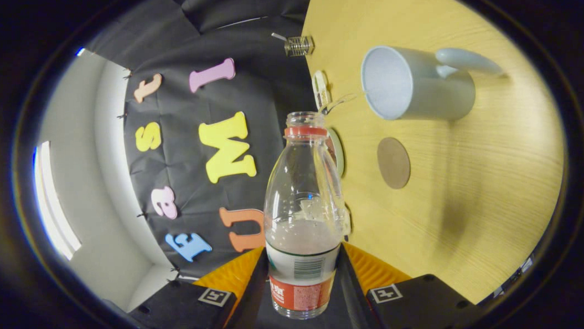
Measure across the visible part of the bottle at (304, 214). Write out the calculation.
Actual size ~ 5.1 cm
Edges: (263, 210), (340, 219)
Size in pixels = sqrt((340 - 263)**2 + (219 - 210)**2) = 78 px
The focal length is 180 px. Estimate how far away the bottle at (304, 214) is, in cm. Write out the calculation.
Depth = focal length * actual size / size in pixels = 180 * 5.1 / 78 = 11.8 cm
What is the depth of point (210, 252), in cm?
99.3
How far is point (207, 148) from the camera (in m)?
0.863
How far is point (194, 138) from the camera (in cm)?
85.5
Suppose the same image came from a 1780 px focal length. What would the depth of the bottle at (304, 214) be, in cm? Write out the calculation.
Depth = focal length * actual size / size in pixels = 1780 * 5.1 / 78 = 116.4 cm
